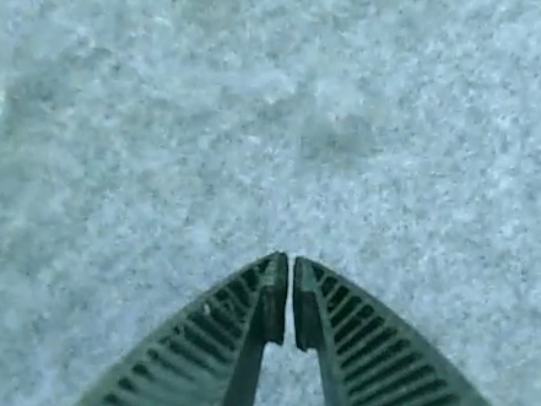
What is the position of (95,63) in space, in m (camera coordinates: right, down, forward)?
(-0.048, -0.039, 0.157)

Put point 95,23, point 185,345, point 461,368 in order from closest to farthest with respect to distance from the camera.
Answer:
point 185,345, point 461,368, point 95,23

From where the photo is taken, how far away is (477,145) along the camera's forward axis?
0.457ft

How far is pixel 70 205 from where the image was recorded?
0.153 meters

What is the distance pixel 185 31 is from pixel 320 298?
0.087 metres

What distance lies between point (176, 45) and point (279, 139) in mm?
40

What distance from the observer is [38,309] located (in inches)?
5.92

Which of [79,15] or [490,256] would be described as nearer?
[490,256]

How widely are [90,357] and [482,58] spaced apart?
127 millimetres

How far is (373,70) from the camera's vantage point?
14.6 centimetres

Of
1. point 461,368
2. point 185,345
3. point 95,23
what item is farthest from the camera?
point 95,23

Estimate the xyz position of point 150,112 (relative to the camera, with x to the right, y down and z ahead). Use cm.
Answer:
(-3.2, -2.5, 15.3)

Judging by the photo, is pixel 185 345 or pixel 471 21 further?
pixel 471 21

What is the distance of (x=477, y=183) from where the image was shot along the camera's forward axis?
5.43 inches

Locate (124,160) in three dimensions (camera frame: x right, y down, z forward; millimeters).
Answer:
(-39, -12, 153)

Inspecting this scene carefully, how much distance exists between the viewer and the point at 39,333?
14.9 cm

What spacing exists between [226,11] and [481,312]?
10.5 centimetres

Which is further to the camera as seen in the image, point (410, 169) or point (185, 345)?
point (410, 169)

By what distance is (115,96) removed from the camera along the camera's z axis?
15.5 centimetres

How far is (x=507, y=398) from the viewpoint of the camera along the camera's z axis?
13.0 centimetres

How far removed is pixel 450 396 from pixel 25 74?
138mm

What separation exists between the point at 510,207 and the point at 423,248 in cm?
2.5

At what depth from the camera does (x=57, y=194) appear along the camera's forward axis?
154 millimetres
